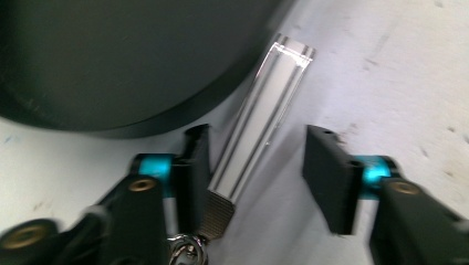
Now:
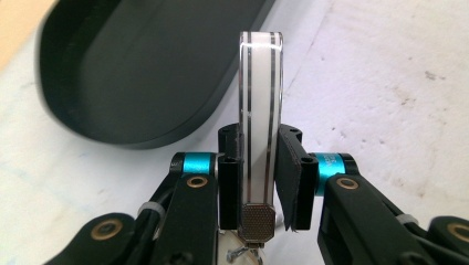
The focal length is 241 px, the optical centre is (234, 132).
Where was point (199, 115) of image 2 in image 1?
[222, 86]
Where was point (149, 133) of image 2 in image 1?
[129, 111]
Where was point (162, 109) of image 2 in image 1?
[153, 71]
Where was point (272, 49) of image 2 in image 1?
moved
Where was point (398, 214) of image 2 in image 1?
on the gripper
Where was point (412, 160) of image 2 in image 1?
out of view
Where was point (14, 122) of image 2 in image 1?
out of view
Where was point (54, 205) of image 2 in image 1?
out of view
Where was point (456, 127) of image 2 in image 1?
out of view
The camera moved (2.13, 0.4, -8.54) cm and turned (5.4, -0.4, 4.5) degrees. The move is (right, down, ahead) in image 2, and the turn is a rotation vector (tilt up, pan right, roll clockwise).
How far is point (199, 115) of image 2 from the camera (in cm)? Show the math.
Same point in image 1: (222, 86)
Lens distortion: small
With the camera's turn undone = (222, 86) rotated by (-5.4, 0.4, -4.5) degrees = (221, 110)
Parallax in x = 221 − 199 = 22 px
Pixels from centre = 221 − 234 = -13 px
Depth = (focal length × move right − pixels from centre × move ahead) / parallax = (241 × 2.13 − (-13) × (-8.54)) / 22 = (513.33 − 111.02) / 22 = 402.31 / 22 = 18.3 cm
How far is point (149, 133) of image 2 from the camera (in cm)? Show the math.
Same point in image 1: (129, 111)
Lens distortion: small
With the camera's turn undone = (129, 111) rotated by (-5.4, 0.4, -4.5) degrees = (131, 142)
Parallax in x = 131 − 149 = -18 px
Pixels from centre = 131 − 234 = -103 px
Depth = (focal length × move right − pixels from centre × move ahead) / parallax = (241 × 2.13 − (-103) × (-8.54)) / (-18) = (513.33 − 879.62) / (-18) = -366.29 / (-18) = 20.3 cm
